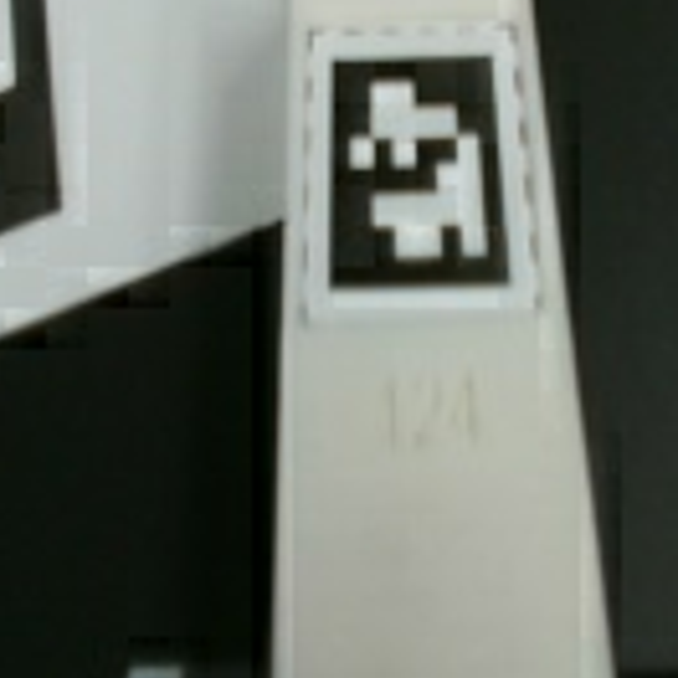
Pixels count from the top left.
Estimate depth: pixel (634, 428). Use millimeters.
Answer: 111 millimeters.
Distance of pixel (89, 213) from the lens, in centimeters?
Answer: 12.5 centimeters.
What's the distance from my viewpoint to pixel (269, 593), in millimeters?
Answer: 104 millimeters.
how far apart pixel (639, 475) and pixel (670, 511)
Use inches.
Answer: 0.2 inches.
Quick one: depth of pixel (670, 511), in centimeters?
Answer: 10.7 centimeters.
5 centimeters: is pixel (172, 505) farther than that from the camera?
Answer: Yep.
